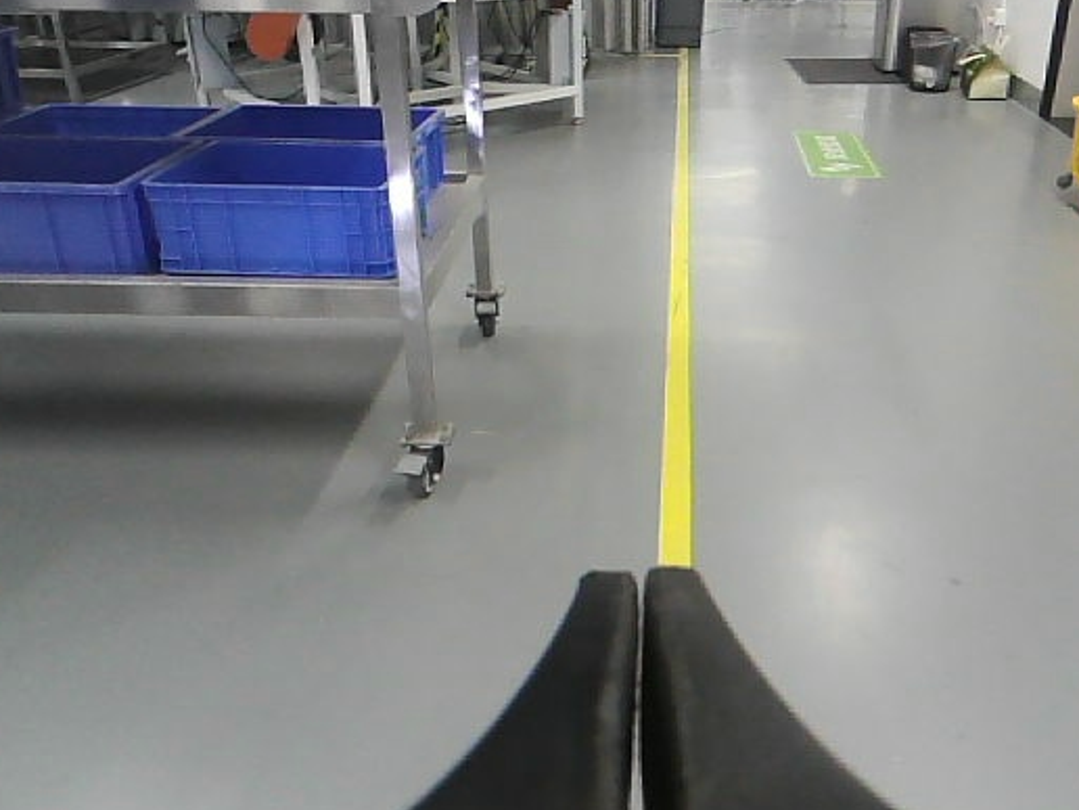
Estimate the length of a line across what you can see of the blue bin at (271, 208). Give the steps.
True size: about 39.3 cm
Edge pixels: (151, 206), (387, 210)
Size in the image = sqrt((387 - 151)^2 + (210 - 206)^2) = 236 px
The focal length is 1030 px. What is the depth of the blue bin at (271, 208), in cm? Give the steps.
Distance = focal length * true size / size in the image = 1030 * 39.3 / 236 = 171.5 cm
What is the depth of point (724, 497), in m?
1.896
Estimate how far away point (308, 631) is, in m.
1.545
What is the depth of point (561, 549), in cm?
173.4
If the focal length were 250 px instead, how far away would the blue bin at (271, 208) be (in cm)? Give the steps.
Distance = focal length * true size / size in the image = 250 * 39.3 / 236 = 41.6 cm
